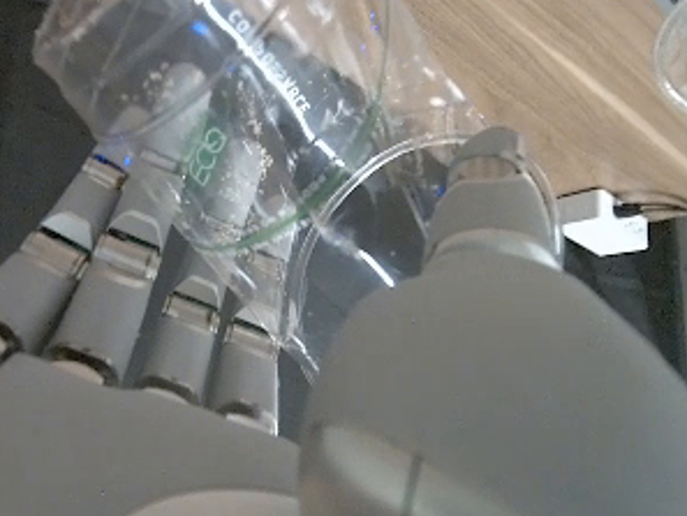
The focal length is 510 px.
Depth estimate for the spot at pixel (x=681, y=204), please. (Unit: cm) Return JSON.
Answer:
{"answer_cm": 89.2}
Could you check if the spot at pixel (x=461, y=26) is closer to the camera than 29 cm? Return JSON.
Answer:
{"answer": false}
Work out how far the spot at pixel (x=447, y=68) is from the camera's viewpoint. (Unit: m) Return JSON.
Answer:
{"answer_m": 0.630}
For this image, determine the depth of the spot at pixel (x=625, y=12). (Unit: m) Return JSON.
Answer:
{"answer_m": 0.548}
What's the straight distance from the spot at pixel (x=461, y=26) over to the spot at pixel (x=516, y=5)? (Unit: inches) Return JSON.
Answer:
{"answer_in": 2.0}
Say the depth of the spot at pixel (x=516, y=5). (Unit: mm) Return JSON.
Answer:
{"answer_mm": 544}
